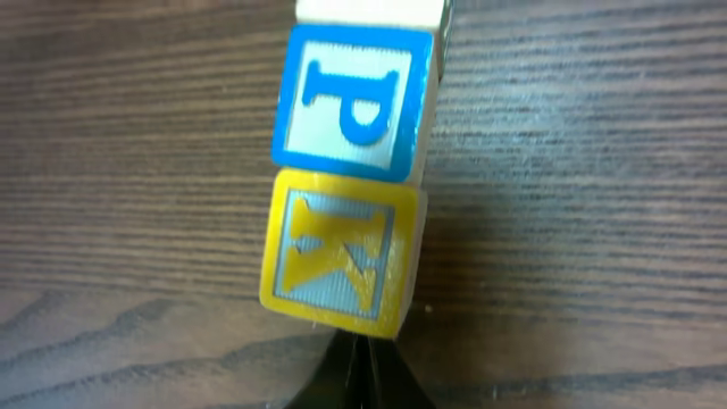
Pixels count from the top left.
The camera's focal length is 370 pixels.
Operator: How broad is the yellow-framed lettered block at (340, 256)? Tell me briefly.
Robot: 3.1 centimetres, roughly.
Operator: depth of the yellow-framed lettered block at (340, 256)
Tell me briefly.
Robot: Estimated at 7.4 centimetres.
